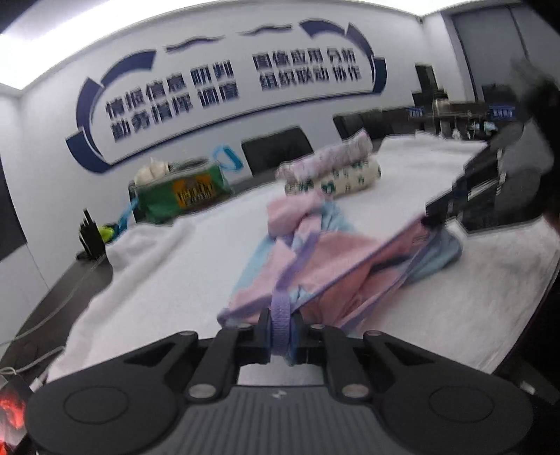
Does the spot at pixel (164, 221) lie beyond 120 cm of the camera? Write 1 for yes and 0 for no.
0
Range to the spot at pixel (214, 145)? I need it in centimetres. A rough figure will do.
Around 246 cm.
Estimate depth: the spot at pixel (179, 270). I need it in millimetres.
390 mm or so.
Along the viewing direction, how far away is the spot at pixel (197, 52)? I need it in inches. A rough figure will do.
It's about 80 in away.
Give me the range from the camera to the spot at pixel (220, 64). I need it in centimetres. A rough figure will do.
Somewhere near 216 cm.
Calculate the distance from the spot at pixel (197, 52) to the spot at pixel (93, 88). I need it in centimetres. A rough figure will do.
They're about 118 cm apart.
